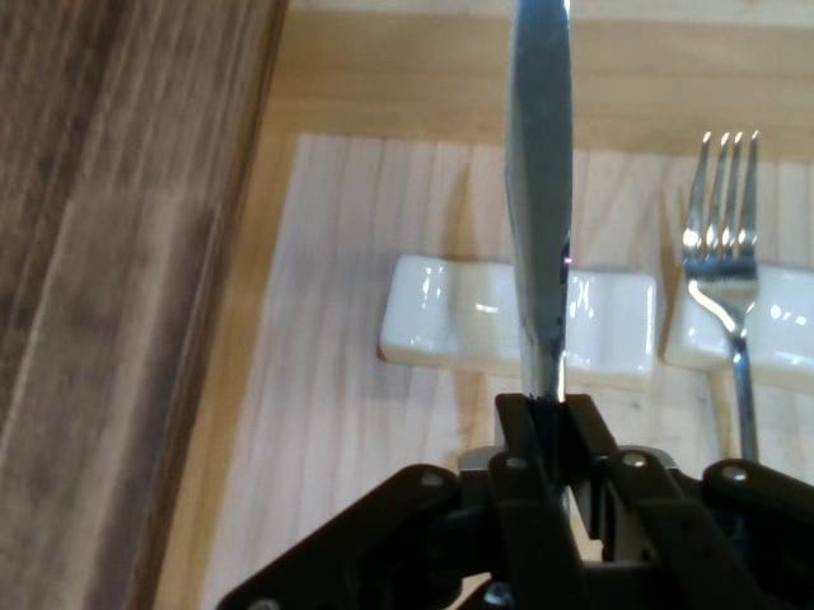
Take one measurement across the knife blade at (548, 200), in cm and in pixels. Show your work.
Real size ≈ 1.3 cm
Endpoints: (508, 200), (571, 200)
Size in the image = 571 - 508 = 63 px
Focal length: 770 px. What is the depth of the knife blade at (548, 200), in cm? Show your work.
Distance = focal length × real size / size in the image = 770 × 1.3 / 63 = 15.9 cm
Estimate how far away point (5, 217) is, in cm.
24.6
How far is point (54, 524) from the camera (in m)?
0.211
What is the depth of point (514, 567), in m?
0.099
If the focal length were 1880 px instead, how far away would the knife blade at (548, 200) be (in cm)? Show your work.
Distance = focal length × real size / size in the image = 1880 × 1.3 / 63 = 38.8 cm
